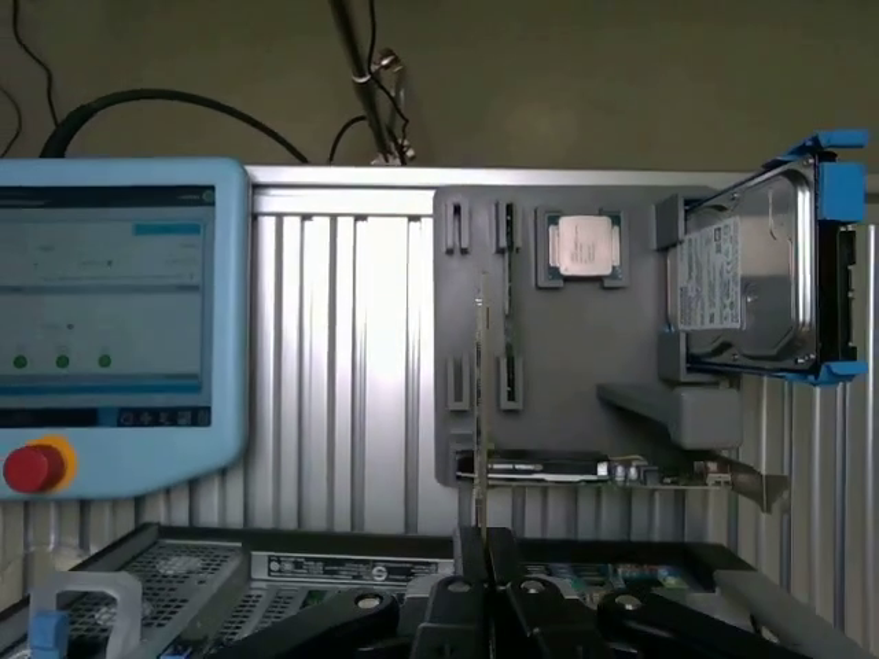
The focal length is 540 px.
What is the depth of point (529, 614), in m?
0.095
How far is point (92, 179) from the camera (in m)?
0.362
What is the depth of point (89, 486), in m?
0.349
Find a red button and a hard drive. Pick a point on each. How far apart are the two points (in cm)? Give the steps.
Red button: at (32, 467), depth ≈ 33.1 cm
Hard drive: at (758, 271), depth ≈ 27.7 cm
Gap across the image ≈ 43.3 cm
Depth gap = 33.1 - 27.7 = 5.4 cm
Straight-line distance = sqrt(gap across the image^2 + depth gap^2) = sqrt(43.3^2 + 5.4^2) = 43.6 cm
